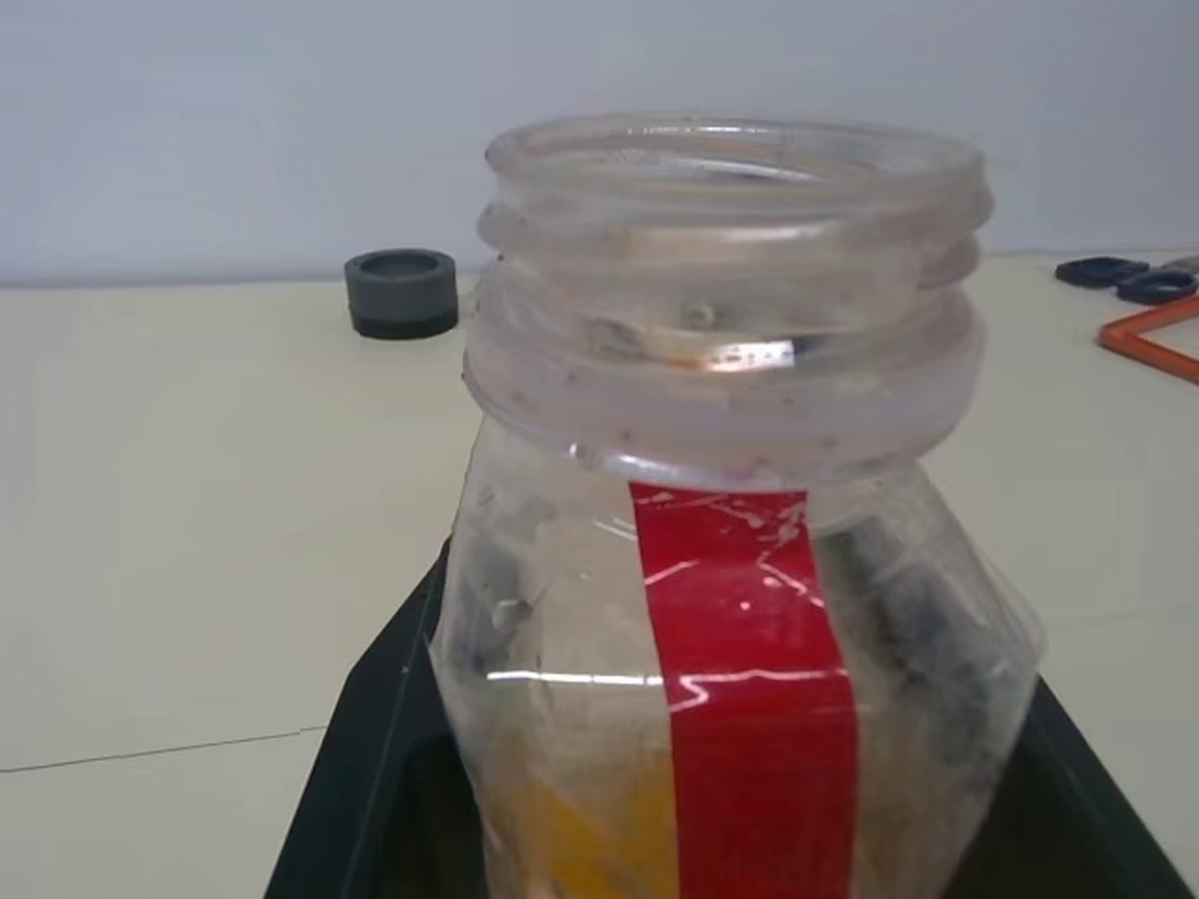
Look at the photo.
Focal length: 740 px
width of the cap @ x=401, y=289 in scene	5.9 cm
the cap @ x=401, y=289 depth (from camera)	39.7 cm
